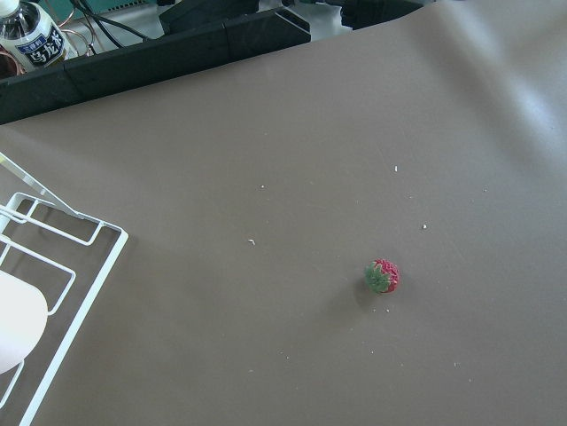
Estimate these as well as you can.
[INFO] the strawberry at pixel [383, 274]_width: 29 mm
